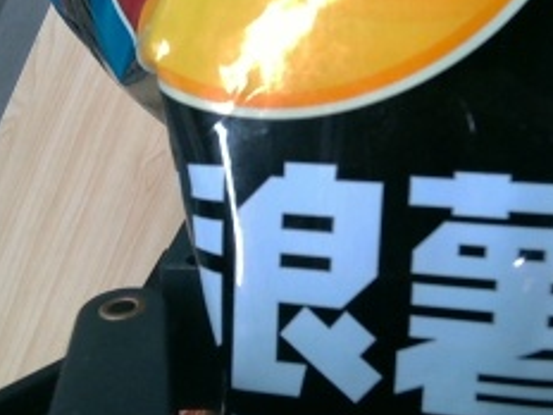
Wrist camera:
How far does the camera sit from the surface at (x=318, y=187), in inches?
2.5
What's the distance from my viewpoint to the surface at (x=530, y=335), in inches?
2.5
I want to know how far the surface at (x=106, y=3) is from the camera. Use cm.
7.2
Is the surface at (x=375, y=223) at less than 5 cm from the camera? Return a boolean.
false
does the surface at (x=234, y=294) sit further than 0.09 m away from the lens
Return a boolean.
false
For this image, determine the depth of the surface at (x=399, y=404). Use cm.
6.8
